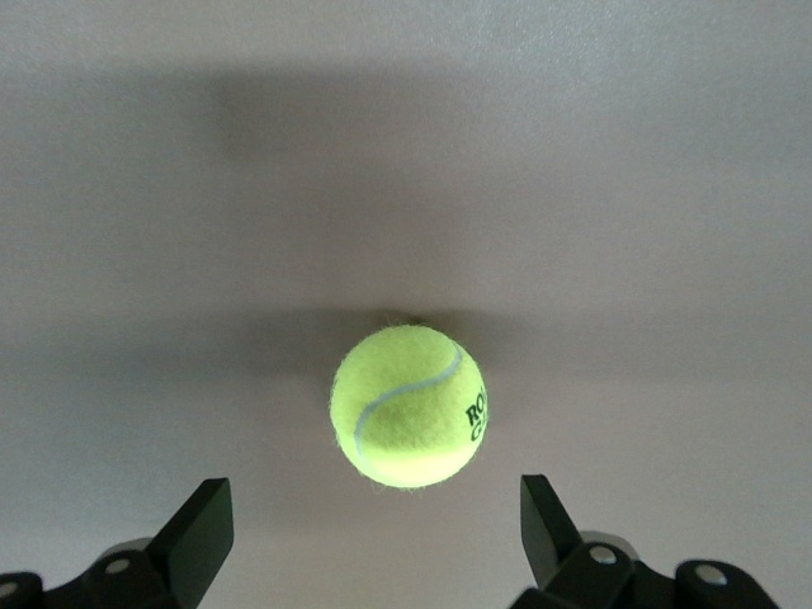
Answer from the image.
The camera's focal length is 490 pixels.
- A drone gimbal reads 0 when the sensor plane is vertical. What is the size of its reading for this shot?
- 65°
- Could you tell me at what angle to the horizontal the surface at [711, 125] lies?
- 0°
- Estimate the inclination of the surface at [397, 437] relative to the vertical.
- 73°
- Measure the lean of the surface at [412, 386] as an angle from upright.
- 39°
